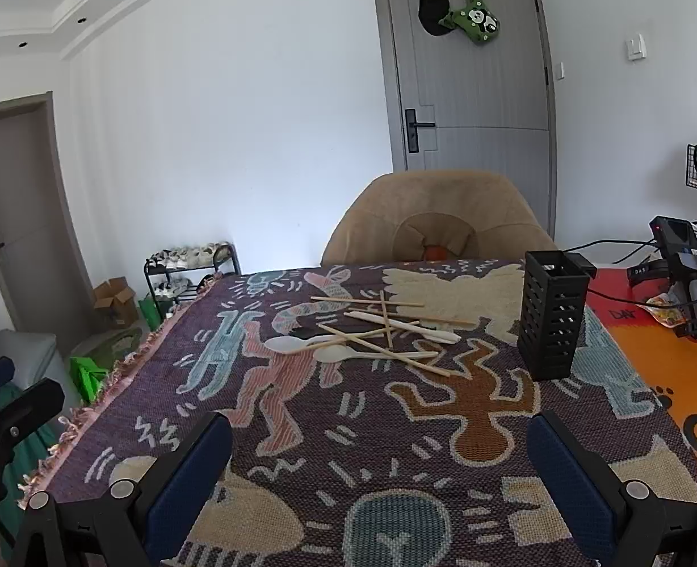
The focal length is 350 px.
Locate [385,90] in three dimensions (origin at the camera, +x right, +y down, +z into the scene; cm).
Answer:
(16.8, -98.8, 158.1)

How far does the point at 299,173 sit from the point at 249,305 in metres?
1.412

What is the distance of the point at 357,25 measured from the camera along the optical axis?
1.460 metres

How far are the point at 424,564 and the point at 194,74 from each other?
231.4 cm

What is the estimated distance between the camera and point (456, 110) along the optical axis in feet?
5.113

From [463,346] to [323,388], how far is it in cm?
17.5

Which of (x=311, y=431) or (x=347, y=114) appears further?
(x=347, y=114)

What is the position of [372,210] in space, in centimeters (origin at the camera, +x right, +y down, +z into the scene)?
(5.7, -18.3, 86.2)

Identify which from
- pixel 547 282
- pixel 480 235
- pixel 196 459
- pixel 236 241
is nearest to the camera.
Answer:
pixel 196 459

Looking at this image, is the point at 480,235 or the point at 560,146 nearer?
the point at 480,235

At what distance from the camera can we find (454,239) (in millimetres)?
804

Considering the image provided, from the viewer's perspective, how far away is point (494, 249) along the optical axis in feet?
2.387

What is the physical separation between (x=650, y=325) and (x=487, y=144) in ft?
4.860

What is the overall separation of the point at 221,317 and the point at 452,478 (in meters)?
0.461

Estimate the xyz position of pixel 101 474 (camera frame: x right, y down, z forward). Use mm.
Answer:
(-276, 195, 267)

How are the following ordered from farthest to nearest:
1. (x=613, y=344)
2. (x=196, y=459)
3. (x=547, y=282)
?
(x=613, y=344)
(x=547, y=282)
(x=196, y=459)

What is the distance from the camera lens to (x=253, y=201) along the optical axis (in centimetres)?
196.6

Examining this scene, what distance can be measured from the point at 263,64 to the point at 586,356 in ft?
6.489

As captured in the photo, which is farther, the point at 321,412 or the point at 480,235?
the point at 480,235

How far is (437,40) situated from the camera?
1.416 metres

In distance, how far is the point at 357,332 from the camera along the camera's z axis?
1.540 feet

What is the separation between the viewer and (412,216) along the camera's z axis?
0.838m

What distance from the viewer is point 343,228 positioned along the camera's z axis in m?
0.876
